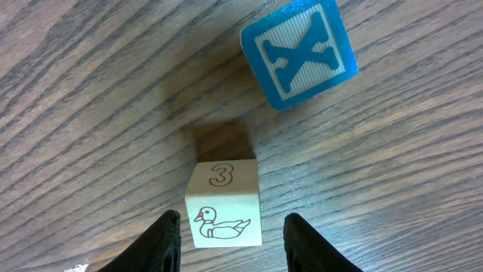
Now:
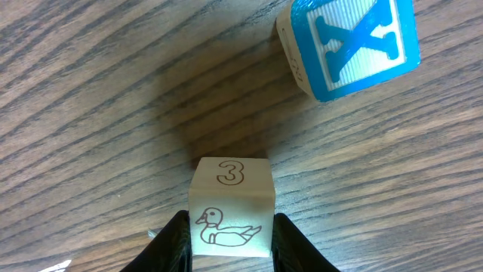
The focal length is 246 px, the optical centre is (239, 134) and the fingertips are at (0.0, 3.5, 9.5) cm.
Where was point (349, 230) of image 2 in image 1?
[332, 217]
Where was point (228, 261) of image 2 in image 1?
[227, 251]
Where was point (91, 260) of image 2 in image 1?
[107, 258]
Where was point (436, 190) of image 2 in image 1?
[408, 175]
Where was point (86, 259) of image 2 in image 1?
[103, 257]
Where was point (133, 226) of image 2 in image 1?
[140, 226]
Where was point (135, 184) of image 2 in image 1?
[137, 189]
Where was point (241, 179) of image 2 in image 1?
[230, 180]
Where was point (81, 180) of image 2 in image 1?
[90, 189]
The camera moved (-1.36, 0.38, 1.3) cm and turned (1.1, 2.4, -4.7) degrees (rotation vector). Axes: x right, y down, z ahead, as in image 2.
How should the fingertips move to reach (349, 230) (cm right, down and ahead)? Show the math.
Match in image 1: (332, 217)
Lens distortion: small
Corrected for the turn = (332, 217) rotated by (-1.1, -2.4, 4.7) degrees = (314, 228)
Disparity in x = 314 − 349 = -35 px
Pixels from centre = 314 − 239 = 75 px
Depth = (focal length × move right − pixels from centre × move ahead) / disparity = (246 × (-1.36) − 75 × 1.3) / (-35) = (-334.56 − 97.5) / (-35) = -432.06 / (-35) = 12.3 cm
Right of the camera = (x − centre x) × depth / focal length = (349 − 239) × 12.3 / 246 = 5.5 cm
Down from the camera = (y − centre y) × depth / focal length = (230 − 134) × 12.3 / 246 = 4.8 cm
Offset = (right, down, depth) − fingertips = (5.5, 4.8, 12.3) − (0.0, 3.5, 9.5) = (5.5, 1.3, 2.8) cm
Between the fingers? no
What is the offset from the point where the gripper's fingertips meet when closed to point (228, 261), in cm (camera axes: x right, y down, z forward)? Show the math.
Match in image 1: (227, 251)
Lens distortion: small
Corrected for the turn = (227, 251) rotated by (-1.1, -2.4, 4.7) degrees = (207, 255)
Disparity in x = 207 − 228 = -21 px
Pixels from centre = 207 − 239 = -32 px
Depth = (focal length × move right − pixels from centre × move ahead) / disparity = (246 × (-1.36) − (-32) × 1.3) / (-21) = (-334.56 − (-41.6)) / (-21) = -292.96 / (-21) = 14.0 cm
Right of the camera = (x − centre x) × depth / focal length = (228 − 239) × 14.0 / 246 = -0.6 cm
Down from the camera = (y − centre y) × depth / focal length = (261 − 134) × 14.0 / 246 = 7.2 cm
Offset = (right, down, depth) − fingertips = (-0.6, 7.2, 14.0) − (0.0, 3.5, 9.5) = (-0.6, 3.7, 4.5) cm
Between the fingers? no
